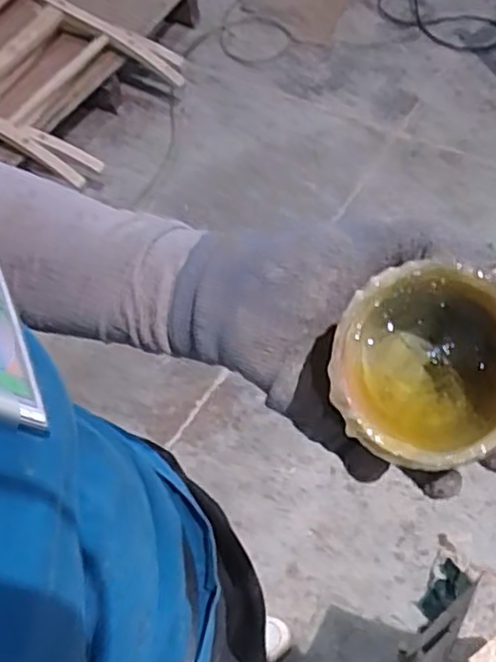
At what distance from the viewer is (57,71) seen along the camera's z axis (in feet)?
8.039

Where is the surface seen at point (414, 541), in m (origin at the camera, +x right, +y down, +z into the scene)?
(0.328, 0.416, 1.285)

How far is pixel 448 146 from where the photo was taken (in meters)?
2.119

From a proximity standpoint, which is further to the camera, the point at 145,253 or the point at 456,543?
the point at 456,543

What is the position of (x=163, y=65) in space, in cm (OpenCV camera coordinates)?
(-22.9, -75.1, 229.9)

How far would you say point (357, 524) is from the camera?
4.386 feet

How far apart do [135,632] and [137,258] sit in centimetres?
17.9

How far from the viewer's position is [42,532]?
24.8cm

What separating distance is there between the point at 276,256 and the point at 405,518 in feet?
3.708

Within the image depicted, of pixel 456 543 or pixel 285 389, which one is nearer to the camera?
pixel 285 389

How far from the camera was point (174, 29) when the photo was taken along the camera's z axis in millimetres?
2654

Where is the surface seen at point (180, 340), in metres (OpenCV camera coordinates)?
(-0.030, 0.008, 0.338)

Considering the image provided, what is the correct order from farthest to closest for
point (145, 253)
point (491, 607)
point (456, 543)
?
point (456, 543) → point (491, 607) → point (145, 253)

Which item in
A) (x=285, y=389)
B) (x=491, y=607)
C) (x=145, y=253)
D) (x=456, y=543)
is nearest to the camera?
(x=285, y=389)

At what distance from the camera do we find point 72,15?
7.951ft

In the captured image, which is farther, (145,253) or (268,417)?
(268,417)

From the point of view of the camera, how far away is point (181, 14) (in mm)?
2638

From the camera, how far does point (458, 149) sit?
2.109 metres

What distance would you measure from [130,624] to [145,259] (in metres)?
0.174

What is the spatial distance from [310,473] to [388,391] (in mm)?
1156

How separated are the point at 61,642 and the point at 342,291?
0.179 meters

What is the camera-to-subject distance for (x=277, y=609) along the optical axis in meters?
1.256

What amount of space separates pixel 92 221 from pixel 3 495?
0.161m
